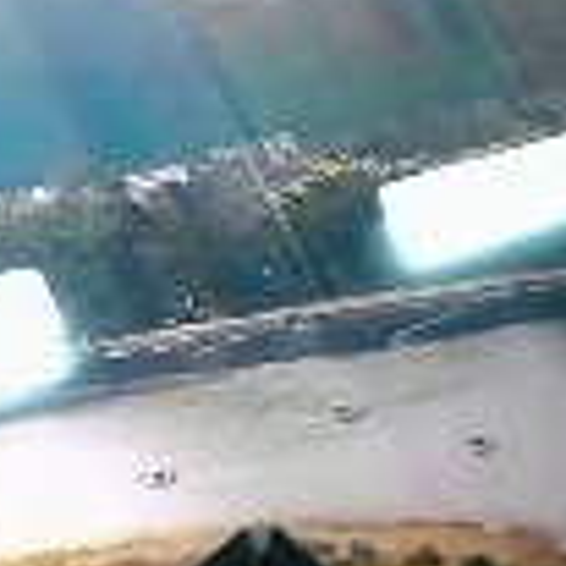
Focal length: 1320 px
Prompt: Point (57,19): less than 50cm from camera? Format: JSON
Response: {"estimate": false}

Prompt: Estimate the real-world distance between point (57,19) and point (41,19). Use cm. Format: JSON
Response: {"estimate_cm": 0.8}

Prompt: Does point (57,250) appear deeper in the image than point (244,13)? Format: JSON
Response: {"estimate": false}

